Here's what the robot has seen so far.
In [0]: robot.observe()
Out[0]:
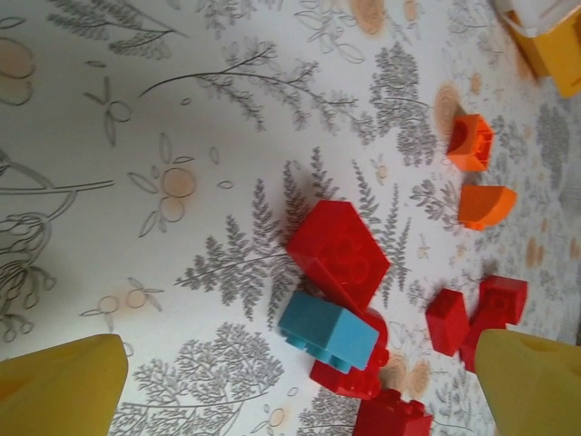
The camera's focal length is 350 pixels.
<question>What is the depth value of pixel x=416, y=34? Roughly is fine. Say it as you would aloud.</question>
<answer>Twenty-two centimetres.</answer>
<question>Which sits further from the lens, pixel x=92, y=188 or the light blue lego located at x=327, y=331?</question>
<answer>The light blue lego located at x=327, y=331.</answer>
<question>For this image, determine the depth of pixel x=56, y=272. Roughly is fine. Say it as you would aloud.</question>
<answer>Eleven centimetres.</answer>
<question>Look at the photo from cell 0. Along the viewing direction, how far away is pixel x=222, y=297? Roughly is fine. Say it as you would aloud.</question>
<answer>Fifteen centimetres.</answer>
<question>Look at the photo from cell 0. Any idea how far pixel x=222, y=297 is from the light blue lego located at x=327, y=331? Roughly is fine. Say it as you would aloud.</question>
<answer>Five centimetres.</answer>
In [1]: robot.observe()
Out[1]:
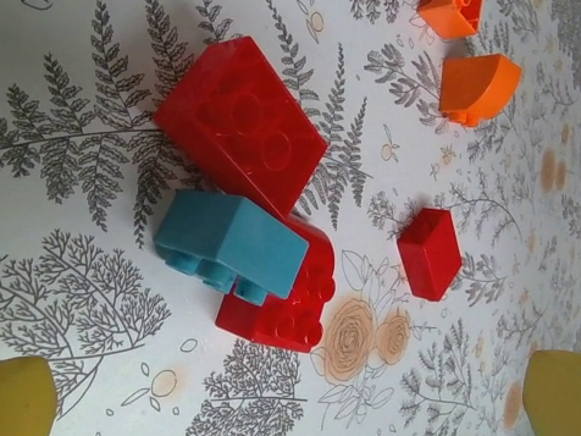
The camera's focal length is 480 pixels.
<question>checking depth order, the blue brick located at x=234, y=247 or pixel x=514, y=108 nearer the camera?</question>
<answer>The blue brick located at x=234, y=247.</answer>
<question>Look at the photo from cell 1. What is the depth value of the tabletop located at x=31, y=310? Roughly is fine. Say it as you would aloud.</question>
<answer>Twelve centimetres.</answer>
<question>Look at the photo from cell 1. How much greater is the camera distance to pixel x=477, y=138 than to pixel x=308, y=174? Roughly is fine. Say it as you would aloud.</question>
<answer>Fifteen centimetres.</answer>
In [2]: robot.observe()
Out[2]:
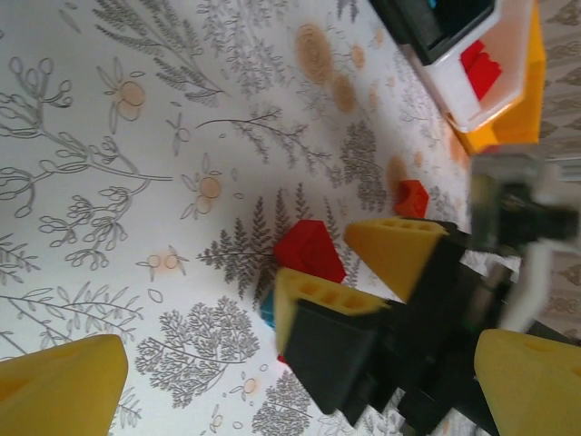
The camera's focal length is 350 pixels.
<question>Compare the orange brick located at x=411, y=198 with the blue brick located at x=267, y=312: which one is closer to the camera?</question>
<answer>The blue brick.</answer>
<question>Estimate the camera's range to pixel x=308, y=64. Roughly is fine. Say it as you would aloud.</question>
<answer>Twenty-four centimetres.</answer>
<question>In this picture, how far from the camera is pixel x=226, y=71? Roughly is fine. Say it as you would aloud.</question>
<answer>Nineteen centimetres.</answer>
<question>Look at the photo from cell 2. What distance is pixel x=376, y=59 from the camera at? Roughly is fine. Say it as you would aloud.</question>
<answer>Thirty-one centimetres.</answer>
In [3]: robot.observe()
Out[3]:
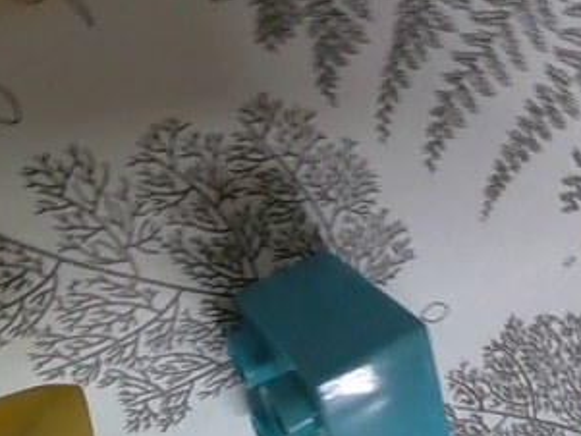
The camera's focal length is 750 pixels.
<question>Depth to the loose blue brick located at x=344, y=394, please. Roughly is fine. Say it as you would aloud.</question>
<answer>Eleven centimetres.</answer>
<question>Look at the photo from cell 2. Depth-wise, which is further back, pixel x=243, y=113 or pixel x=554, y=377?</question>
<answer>Pixel x=243, y=113.</answer>
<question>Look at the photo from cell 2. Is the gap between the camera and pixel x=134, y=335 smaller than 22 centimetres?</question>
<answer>Yes.</answer>
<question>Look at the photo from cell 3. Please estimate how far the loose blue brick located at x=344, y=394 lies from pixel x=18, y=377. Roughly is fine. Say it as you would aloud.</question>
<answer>Five centimetres.</answer>
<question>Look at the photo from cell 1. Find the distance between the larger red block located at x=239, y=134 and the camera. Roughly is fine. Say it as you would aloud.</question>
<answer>Fourteen centimetres.</answer>
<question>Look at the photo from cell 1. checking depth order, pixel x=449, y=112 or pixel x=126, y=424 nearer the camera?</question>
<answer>Pixel x=126, y=424.</answer>
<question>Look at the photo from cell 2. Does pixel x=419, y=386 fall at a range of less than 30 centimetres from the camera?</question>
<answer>Yes.</answer>
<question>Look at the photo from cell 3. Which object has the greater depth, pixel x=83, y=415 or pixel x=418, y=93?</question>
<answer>Pixel x=418, y=93.</answer>
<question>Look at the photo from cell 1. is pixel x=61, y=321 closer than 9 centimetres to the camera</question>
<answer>No.</answer>
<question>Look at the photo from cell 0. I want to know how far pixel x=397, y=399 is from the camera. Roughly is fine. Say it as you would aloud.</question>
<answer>Twenty-one centimetres.</answer>
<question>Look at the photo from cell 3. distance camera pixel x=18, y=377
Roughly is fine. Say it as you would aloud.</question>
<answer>Twelve centimetres.</answer>
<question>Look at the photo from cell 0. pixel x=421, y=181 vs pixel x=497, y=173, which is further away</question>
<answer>Pixel x=497, y=173.</answer>
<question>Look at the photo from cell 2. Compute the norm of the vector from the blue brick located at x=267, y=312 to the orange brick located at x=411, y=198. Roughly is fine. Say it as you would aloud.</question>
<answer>Nineteen centimetres.</answer>
